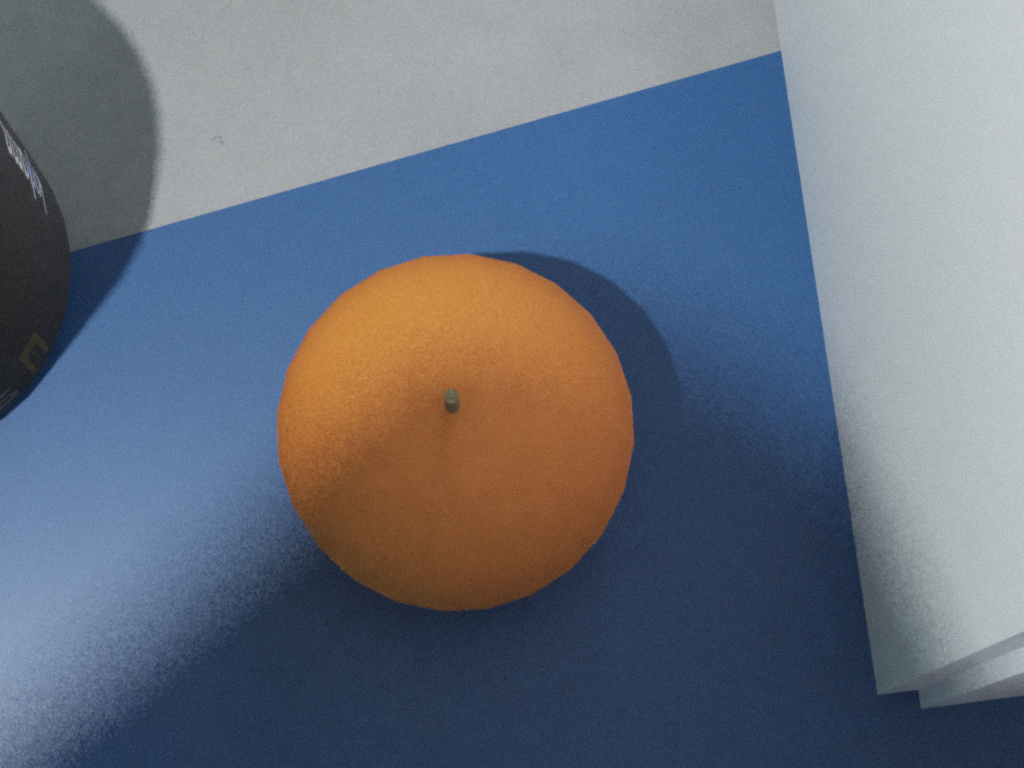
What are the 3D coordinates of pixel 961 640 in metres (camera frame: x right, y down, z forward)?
(0.067, 0.038, 0.415)

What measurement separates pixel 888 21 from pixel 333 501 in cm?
12.6

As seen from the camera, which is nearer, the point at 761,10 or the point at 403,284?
the point at 403,284

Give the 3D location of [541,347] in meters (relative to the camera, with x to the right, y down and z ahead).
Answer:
(0.005, -0.006, 0.467)

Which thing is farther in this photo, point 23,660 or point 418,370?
point 23,660

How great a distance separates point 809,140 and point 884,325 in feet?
0.225

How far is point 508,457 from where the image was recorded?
461mm

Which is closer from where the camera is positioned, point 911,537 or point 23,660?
point 911,537

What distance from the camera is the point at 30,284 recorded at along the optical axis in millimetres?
481

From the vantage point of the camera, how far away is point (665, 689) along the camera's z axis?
511mm

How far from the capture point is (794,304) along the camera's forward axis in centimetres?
52.3

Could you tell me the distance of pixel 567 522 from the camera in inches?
18.52

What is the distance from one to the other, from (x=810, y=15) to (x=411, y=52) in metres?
0.084

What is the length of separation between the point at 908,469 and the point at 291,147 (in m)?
0.146

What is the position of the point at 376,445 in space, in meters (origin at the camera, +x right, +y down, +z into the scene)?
(-0.022, 0.010, 0.462)

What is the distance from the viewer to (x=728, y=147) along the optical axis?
20.77 inches

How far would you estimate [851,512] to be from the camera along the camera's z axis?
1.688 feet

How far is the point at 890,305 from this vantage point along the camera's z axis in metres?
0.441

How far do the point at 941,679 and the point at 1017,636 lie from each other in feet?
0.344

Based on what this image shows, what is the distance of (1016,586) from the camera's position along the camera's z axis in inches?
14.48

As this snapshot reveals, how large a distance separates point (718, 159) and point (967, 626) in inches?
5.70
